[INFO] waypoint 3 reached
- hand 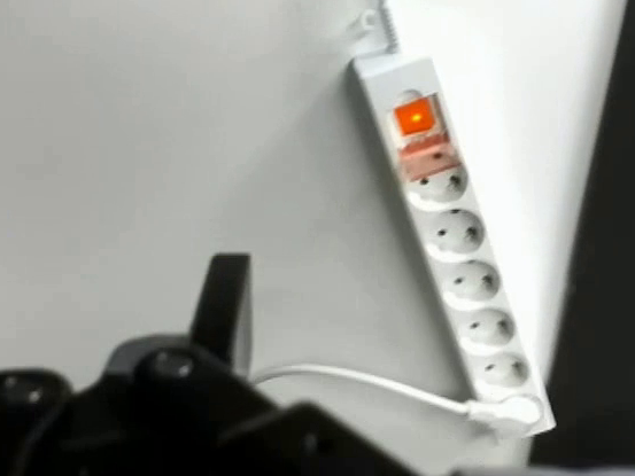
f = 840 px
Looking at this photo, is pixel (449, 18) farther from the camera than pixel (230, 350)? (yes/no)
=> Yes
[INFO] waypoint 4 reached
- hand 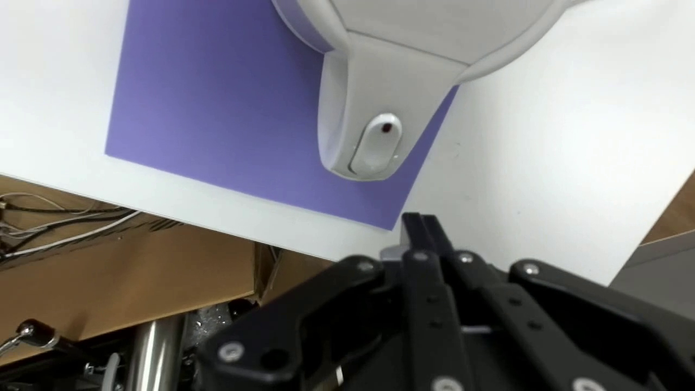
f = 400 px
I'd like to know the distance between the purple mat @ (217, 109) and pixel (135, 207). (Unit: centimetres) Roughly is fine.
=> 11 centimetres
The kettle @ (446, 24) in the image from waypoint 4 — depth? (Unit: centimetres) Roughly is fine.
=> 14 centimetres
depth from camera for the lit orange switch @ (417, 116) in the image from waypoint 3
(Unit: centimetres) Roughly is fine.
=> 52 centimetres
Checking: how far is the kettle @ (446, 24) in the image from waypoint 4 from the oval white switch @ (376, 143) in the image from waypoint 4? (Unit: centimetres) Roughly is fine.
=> 5 centimetres
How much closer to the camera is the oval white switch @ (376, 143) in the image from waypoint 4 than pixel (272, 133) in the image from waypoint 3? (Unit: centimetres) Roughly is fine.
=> 38 centimetres
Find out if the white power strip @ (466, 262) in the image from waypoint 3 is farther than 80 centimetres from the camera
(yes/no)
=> No
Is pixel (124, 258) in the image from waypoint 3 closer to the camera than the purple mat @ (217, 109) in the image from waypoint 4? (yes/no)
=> No
